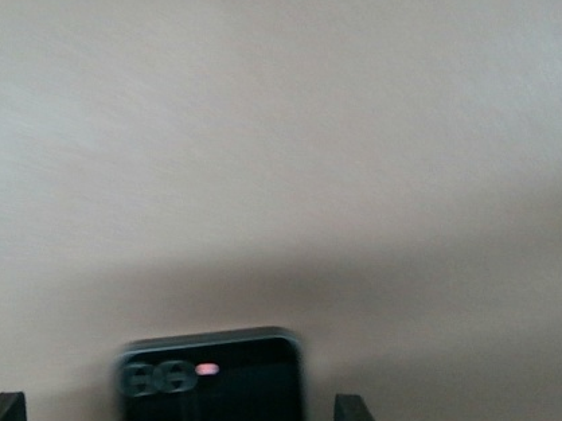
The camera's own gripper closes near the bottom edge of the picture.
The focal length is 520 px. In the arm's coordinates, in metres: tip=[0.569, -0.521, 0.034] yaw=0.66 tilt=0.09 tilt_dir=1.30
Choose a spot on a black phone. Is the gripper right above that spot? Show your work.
Black phone: pixel (211, 401)
Spot straight below the gripper: (180, 367)
Offset right in the image ≈ 0.012 m
Offset up in the image ≈ -0.014 m
Image right, in the arm's axes = (cos(yaw), sin(yaw)) = (cos(0.66), sin(0.66)) = (0.790, 0.613)
Image up, in the arm's axes = (-sin(yaw), cos(yaw)) = (-0.613, 0.790)
Move = offset right × image right + offset up × image up = 0.012 × (0.790, 0.613) + (-0.014) × (-0.613, 0.790) = (0.018, -0.004) m
New position = tip + move = (0.569, -0.521) + (0.018, -0.004) = (0.587, -0.525) m
Length of the move = √(0.018² + (-0.004)²) = 0.018 m
Lined up (within 0.02 m)? 0.018 < 0.02, so yes
